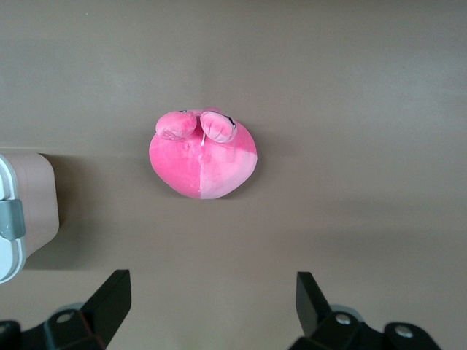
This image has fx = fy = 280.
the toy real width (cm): 18.8
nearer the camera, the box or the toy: toy
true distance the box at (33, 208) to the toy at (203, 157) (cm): 33.8
